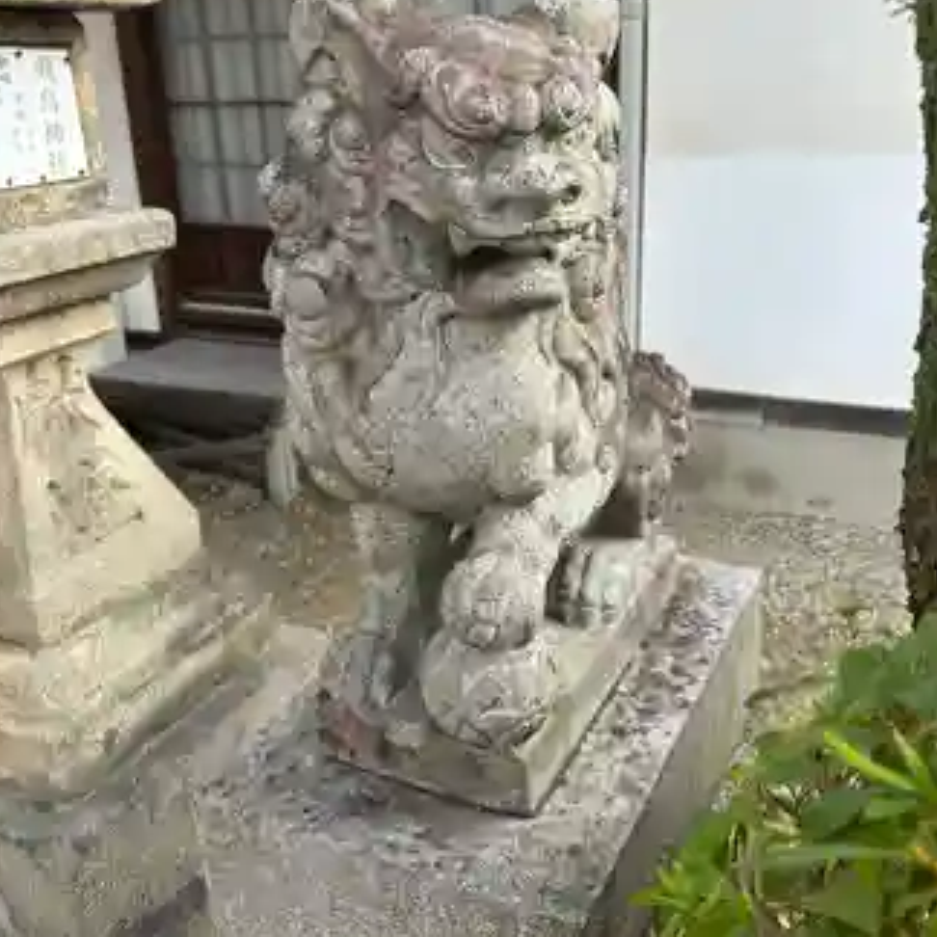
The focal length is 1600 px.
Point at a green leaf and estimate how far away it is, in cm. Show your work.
Pixel: (866, 764)
Edges: (822, 736), (915, 790)
Size in pixels = √((915 - 822)² + (790 - 736)²) = 108 px
Actual size ≈ 6.0 cm
Distance from the camera = focal length · actual size / size in pixels = 1600 · 6.0 / 108 = 88.9 cm
